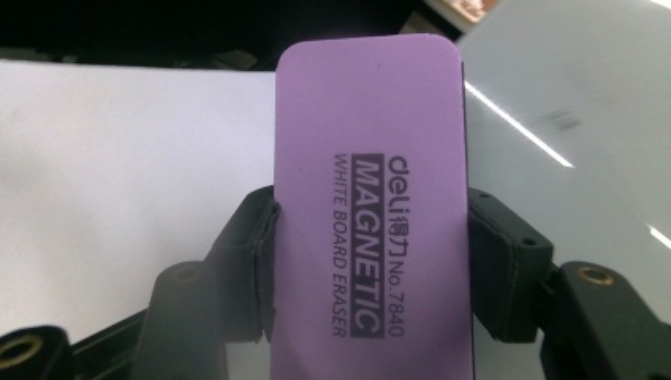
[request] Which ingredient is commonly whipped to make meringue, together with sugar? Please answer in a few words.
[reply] Egg whites
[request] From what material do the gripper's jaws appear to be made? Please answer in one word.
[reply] Plastic
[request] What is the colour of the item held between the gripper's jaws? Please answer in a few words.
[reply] Light purple
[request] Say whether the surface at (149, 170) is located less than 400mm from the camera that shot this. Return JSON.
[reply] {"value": true}
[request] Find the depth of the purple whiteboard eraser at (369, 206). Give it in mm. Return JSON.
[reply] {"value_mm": 86}
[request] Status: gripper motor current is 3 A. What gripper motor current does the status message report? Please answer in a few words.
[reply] 3 A
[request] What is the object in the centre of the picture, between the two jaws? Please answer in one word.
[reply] Eraser
